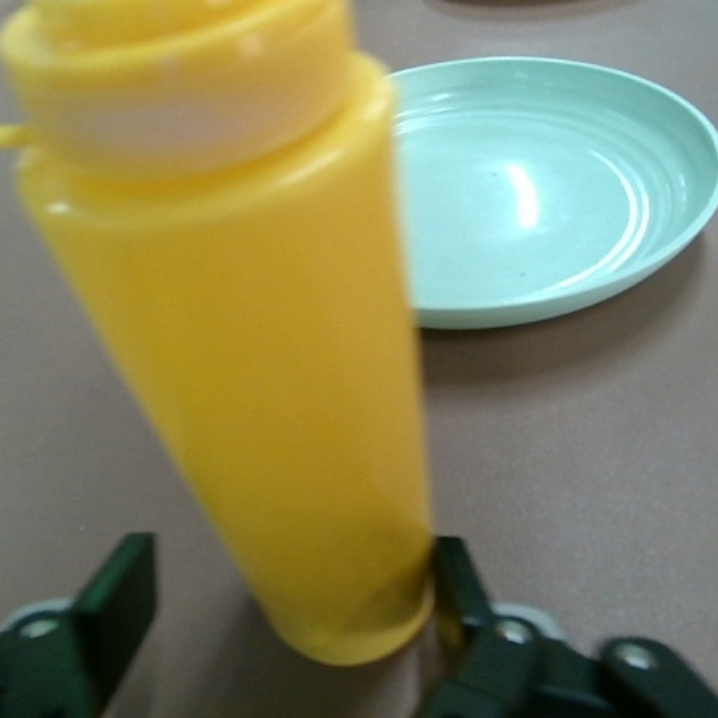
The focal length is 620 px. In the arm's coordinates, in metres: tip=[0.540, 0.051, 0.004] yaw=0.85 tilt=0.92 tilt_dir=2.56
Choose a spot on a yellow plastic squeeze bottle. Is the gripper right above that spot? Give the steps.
Yellow plastic squeeze bottle: at (208, 175)
Spot straight below the gripper: (296, 561)
Error right in the picture ≈ 0.015 m (measured in the arm's xy plane; from this camera angle, the point appears left of the landing spot)
Error up in the picture ≈ -0.007 m (measured in the arm's xy plane; from this camera angle, the point appears above the landing spot)
Picture right, in the arm's axes = (cos(yaw), sin(yaw)) = (cos(0.85), sin(0.85)) = (0.660, 0.751)
Picture up, in the arm's axes = (-sin(yaw), cos(yaw)) = (-0.751, 0.660)
Move = error right × picture right + error up × picture up = 0.015 × (0.660, 0.751) + (-0.007) × (-0.751, 0.660) = (0.015, 0.007) m
New position = tip + move = (0.540, 0.051) + (0.015, 0.007) = (0.555, 0.058) m
Distance to move = √(0.015² + 0.007²) = 0.017 m
Lined up (within 0.02 m)? 0.017 < 0.02, so yes
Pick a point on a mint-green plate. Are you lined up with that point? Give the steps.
Mint-green plate: at (561, 179)
Spot straight below the gripper: (296, 561)
Error right in the picture ≈ 0.115 m
Error up in the picture ≈ 0.173 m
Picture right, in the arm's axes = (cos(yaw), sin(yaw)) = (cos(0.85), sin(0.85)) = (0.660, 0.751)
Picture up, in the arm's axes = (-sin(yaw), cos(yaw)) = (-0.751, 0.660)
Move = error right × picture right + error up × picture up = 0.115 × (0.660, 0.751) + 0.173 × (-0.751, 0.660) = (-0.054, 0.201) m
New position = tip + move = (0.540, 0.051) + (-0.054, 0.201) = (0.486, 0.252) m
Distance to move = √((-0.054)² + 0.201²) = 0.208 m
Lined up (within 0.02 m)? 0.208 ≥ 0.02, so no
